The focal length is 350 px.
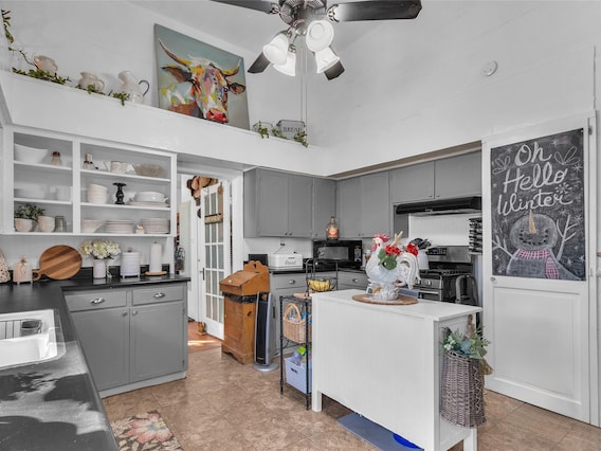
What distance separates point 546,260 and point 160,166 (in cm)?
349

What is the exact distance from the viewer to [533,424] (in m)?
2.46

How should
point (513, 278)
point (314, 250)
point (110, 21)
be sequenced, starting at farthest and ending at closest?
point (314, 250) → point (110, 21) → point (513, 278)

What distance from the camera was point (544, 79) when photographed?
108 inches

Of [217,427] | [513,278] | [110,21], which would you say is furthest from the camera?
[110,21]

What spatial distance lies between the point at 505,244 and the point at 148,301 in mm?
3042

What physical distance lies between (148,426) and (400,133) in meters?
3.45

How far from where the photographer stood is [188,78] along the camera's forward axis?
388cm

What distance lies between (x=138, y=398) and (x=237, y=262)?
1.88 meters

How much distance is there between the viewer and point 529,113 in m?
2.81

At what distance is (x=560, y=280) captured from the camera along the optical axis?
2.63 meters

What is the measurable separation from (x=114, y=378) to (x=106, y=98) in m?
2.39

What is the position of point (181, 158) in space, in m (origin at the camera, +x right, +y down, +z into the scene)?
(-1.28, -0.72, 3.67)

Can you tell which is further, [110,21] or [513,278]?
[110,21]

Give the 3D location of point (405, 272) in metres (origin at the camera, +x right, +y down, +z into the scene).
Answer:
(0.62, 0.28, 2.10)

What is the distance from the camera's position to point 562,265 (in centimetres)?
261

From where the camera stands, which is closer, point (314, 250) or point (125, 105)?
point (125, 105)

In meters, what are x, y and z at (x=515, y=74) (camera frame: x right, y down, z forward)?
(1.75, -1.23, 2.89)

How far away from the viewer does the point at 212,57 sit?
4182mm

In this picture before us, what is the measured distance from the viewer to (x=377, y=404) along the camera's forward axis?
6.89ft

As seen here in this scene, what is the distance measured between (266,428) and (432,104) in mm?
3364

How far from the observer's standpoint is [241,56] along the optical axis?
449 centimetres

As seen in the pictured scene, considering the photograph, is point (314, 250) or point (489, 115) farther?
point (314, 250)
